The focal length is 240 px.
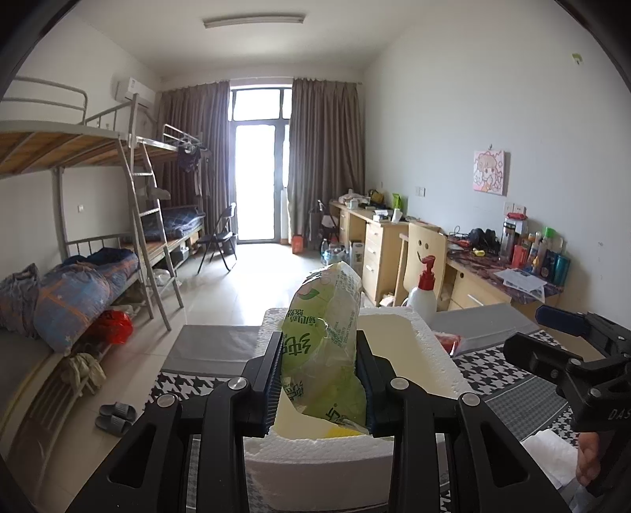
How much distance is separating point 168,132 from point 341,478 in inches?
123.34

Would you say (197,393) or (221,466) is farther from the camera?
(197,393)

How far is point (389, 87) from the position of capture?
2304 millimetres

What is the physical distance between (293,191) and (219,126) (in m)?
1.57

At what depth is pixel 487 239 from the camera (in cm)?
116.6

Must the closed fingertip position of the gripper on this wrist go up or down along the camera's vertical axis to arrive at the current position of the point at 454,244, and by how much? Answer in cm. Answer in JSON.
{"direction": "up", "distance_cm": 21.4}

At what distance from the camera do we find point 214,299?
212.5 cm

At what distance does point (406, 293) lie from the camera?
151.6 cm

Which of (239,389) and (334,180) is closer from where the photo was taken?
(239,389)

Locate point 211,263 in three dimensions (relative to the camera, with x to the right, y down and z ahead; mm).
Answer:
(-1384, -149, 2976)

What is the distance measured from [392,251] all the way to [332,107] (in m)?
2.74

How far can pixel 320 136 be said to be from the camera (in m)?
3.27

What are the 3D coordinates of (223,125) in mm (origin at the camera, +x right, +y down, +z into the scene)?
(-1408, -2227, 2937)

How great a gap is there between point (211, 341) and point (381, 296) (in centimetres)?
176.4

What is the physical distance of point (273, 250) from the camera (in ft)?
11.64

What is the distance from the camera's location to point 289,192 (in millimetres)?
3503

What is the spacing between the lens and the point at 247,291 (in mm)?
2317

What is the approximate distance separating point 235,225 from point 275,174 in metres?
1.02

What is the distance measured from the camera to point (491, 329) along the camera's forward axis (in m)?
0.48

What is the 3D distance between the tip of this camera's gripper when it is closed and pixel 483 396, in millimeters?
373

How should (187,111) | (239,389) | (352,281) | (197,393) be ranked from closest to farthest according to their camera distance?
(239,389), (352,281), (197,393), (187,111)

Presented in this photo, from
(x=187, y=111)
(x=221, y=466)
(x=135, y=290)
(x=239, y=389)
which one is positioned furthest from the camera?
(x=187, y=111)

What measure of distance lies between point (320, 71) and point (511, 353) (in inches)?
167.83

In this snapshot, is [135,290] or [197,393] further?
[135,290]

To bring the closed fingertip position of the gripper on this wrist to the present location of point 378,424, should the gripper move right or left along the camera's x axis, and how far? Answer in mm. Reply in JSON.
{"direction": "right", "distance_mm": 19}

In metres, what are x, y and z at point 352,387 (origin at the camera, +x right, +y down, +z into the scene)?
(0.014, 0.044, 0.086)

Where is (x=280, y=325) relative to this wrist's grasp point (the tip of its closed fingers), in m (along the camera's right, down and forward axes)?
(-0.037, 0.016, 0.106)
